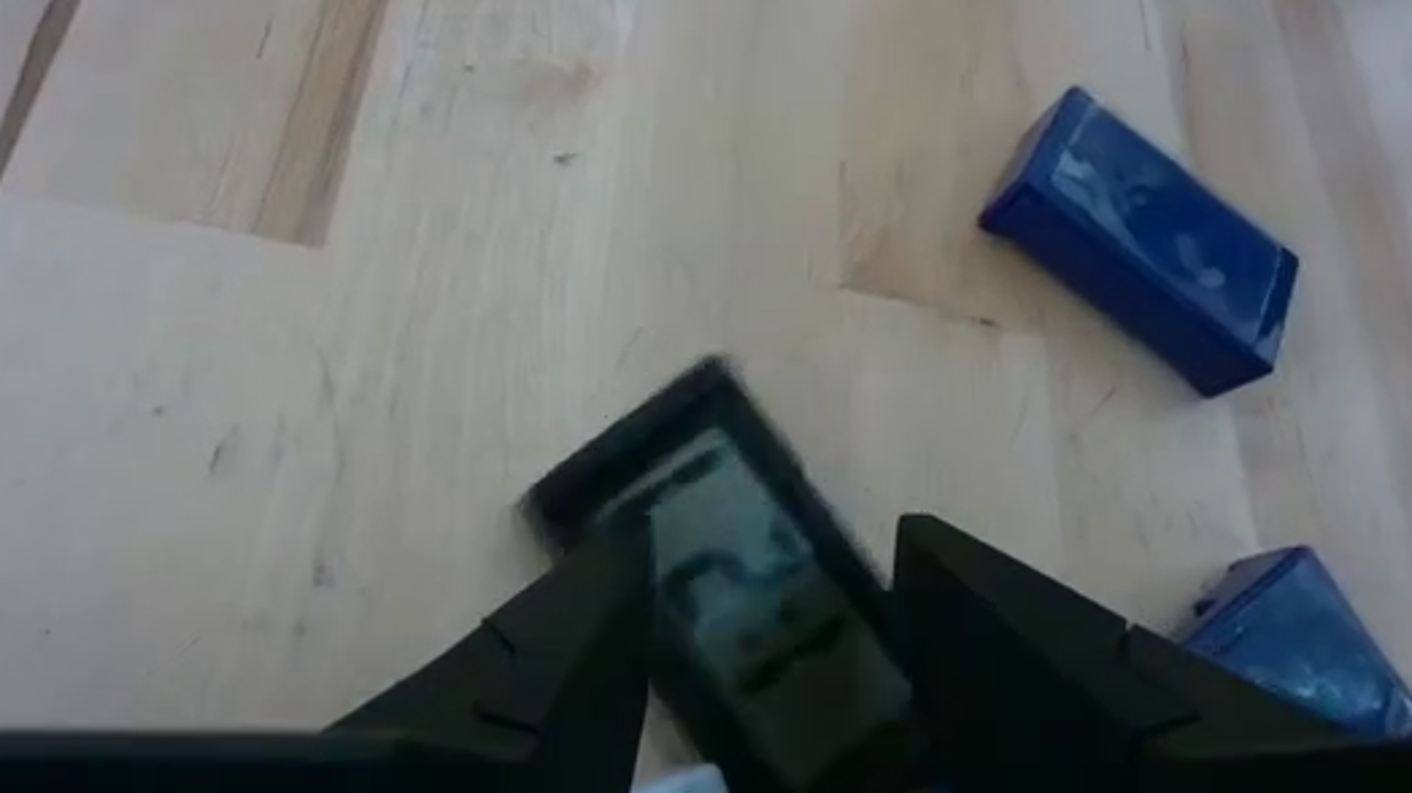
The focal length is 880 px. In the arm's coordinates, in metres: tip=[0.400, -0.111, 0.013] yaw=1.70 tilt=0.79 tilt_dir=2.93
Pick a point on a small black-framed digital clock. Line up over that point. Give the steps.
Small black-framed digital clock: at (781, 681)
Where the gripper would land: (733, 571)
Gap right in the picture: about 0.007 m
Gap up in the picture: about -0.015 m
Picture right, in the arm's axes = (cos(yaw), sin(yaw)) = (cos(1.70), sin(1.70)) = (-0.129, 0.992)
Picture up, in the arm's axes = (-sin(yaw), cos(yaw)) = (-0.992, -0.129)
Move = gap right * picture right + gap up * picture up = 0.007 * (-0.129, 0.992) + (-0.015) * (-0.992, -0.129) = (0.014, 0.009) m
Target = tip + move = (0.400, -0.111) + (0.014, 0.009) = (0.414, -0.102) m
Length of the move = sqrt(0.014^2 + 0.009^2) = 0.017 m
Lined up to begin with (within 0.02 m)? 0.017 < 0.02, so yes
